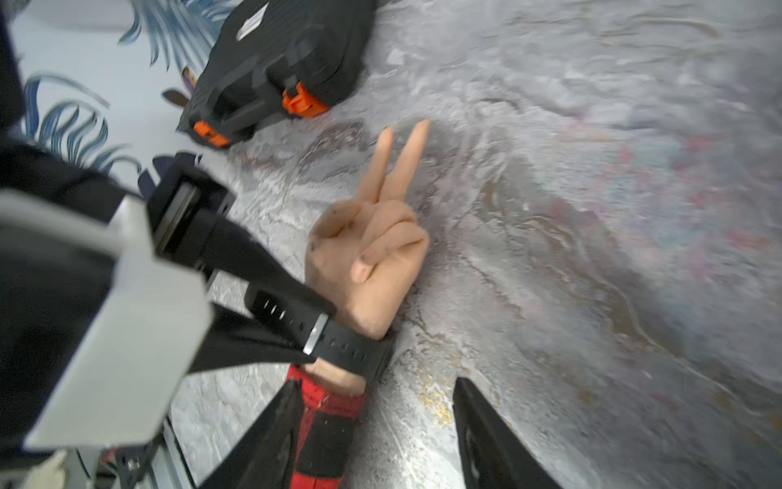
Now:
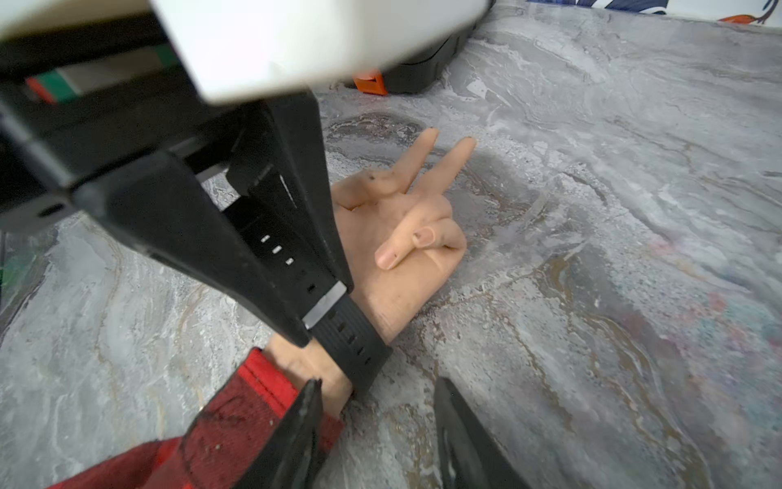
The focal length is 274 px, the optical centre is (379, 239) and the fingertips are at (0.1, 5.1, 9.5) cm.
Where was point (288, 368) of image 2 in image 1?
[313, 372]
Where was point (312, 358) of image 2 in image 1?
[325, 364]
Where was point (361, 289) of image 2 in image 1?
[344, 307]
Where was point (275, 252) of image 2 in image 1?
[272, 312]
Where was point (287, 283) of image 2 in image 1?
[287, 328]
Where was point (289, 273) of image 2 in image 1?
[286, 322]
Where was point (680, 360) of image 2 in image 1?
[599, 223]
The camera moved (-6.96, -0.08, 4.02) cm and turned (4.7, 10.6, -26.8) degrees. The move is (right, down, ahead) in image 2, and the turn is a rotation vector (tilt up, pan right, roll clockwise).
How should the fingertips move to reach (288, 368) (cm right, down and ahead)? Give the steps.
Same point in image 1: (313, 372)
Lens distortion: small
Corrected for the turn = (313, 372) rotated by (-4.7, -10.6, 26.8) degrees = (186, 350)
Parallax in x = 186 − 288 = -102 px
Pixels from centre = 186 − 379 = -193 px
Depth = (focal length × move right − pixels from centre × move ahead) ÷ parallax = (274 × (-6.96) − (-193) × 4.02) ÷ (-102) = (-1907.04 − (-775.86)) ÷ (-102) = -1131.18 ÷ (-102) = 11.1 cm
Right of the camera ≈ -3.7 cm
Down from the camera ≈ 4.9 cm
From the fingertips = (right, down, depth) − fingertips = (-3.7, 4.9, 11.1) − (0.1, 5.1, 9.5) = (-3.8, -0.2, 1.6) cm
Would closing now pinch that exact spot? maybe
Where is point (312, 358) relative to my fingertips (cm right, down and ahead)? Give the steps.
Same point in image 1: (325, 364)
Lens distortion: small
Corrected for the turn = (325, 364) rotated by (-4.7, -10.6, 26.8) degrees = (204, 347)
Parallax in x = 204 − 312 = -108 px
Pixels from centre = 204 − 379 = -175 px
Depth = (focal length × move right − pixels from centre × move ahead) ÷ parallax = (274 × (-6.96) − (-175) × 4.02) ÷ (-108) = (-1907.04 − (-703.5)) ÷ (-108) = -1203.54 ÷ (-108) = 11.1 cm
Right of the camera ≈ -2.7 cm
Down from the camera ≈ 4.5 cm
From the fingertips = (right, down, depth) − fingertips = (-2.7, 4.5, 11.1) − (0.1, 5.1, 9.5) = (-2.8, -0.6, 1.6) cm
Would closing now pinch that exact spot? no
